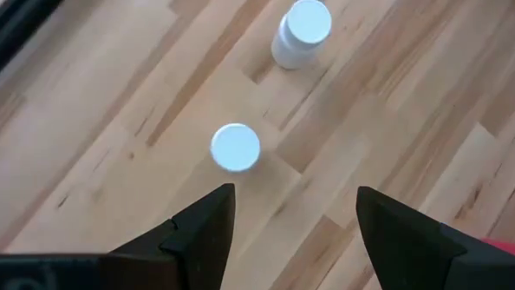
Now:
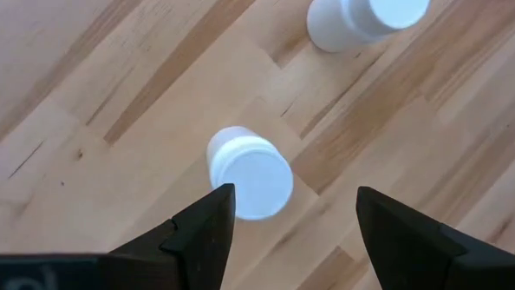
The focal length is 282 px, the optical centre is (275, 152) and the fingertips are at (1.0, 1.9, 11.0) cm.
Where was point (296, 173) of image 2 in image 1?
[281, 157]
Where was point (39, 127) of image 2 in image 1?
[107, 140]
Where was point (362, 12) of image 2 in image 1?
[291, 36]
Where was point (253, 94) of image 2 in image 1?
[241, 103]
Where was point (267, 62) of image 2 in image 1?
[249, 82]
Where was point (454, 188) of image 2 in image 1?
[417, 162]
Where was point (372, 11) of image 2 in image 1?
[293, 34]
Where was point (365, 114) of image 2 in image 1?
[327, 109]
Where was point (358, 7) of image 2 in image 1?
[287, 33]
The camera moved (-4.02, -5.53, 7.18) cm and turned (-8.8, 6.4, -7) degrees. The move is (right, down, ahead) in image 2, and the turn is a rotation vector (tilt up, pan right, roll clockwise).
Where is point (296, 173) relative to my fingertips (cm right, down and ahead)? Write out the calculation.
Match in image 1: (281, 157)
Lens distortion: small
With the camera's turn undone = (281, 157) rotated by (8.8, -6.4, 7) degrees = (251, 112)
Parallax in y = 112 - 173 = -61 px
Pixels from centre = 112 - 152 = -40 px
Depth = (focal length × move down - pixels from centre × move ahead) / parallax = (282 × (-5.53) - (-40) × 7.18) / (-61) = (-1559.46 - (-287.2)) / (-61) = -1272.26 / (-61) = 20.9 cm
Right of the camera = (x - centre x) × depth / focal length = (296 - 275) × 20.9 / 282 = 1.6 cm
Down from the camera = (y - centre y) × depth / focal length = (173 - 152) × 20.9 / 282 = 1.6 cm
From the fingertips = (right, down, depth) - fingertips = (1.6, 1.6, 20.9) - (1.0, 1.9, 11.0) = (0.6, -0.3, 9.9) cm
Between the fingers? no
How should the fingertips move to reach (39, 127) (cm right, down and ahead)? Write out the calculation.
Match in image 1: (107, 140)
Lens distortion: small
With the camera's turn undone = (107, 140) rotated by (8.8, -6.4, 7) degrees = (62, 68)
Parallax in y = 68 - 127 = -59 px
Pixels from centre = 68 - 152 = -84 px
Depth = (focal length × move down - pixels from centre × move ahead) / parallax = (282 × (-5.53) - (-84) × 7.18) / (-59) = (-1559.46 - (-603.12)) / (-59) = -956.34 / (-59) = 16.2 cm
Right of the camera ≈ -13.7 cm
Down from the camera ≈ -1.5 cm
From the fingertips = (right, down, depth) - fingertips = (-13.7, -1.5, 16.2) - (1.0, 1.9, 11.0) = (-14.7, -3.4, 5.2) cm
Between the fingers? no
